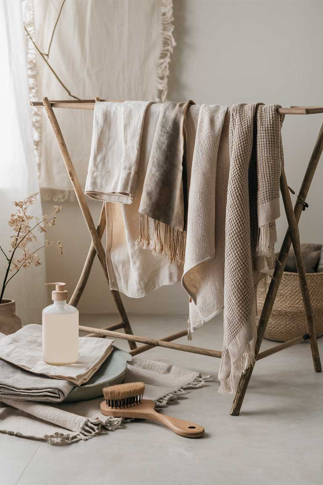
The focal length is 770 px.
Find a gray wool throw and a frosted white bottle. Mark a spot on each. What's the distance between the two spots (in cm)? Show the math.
Gray wool throw: at (165, 185), depth ≈ 179.4 cm
Frosted white bottle: at (60, 329), depth ≈ 179.4 cm
Gap in the image plane ≈ 41.6 cm
Depth gap = 179.4 - 179.4 = 0.0 cm
Distance = √(gap in the image plane² + depth gap²) = √(41.6² + 0.0²) = 41.6 cm
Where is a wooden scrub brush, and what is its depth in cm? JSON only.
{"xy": [142, 408], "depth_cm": 170.1}
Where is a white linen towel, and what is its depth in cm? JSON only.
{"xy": [115, 150], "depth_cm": 189.1}
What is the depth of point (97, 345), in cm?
193.2
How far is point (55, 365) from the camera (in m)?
1.79
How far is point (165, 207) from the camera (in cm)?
179.9
